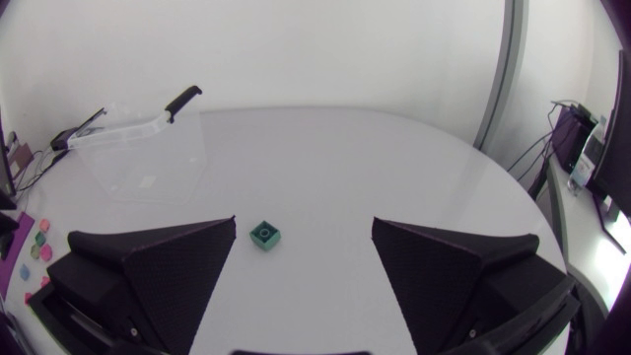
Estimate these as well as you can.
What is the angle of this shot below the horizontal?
about 41 deg
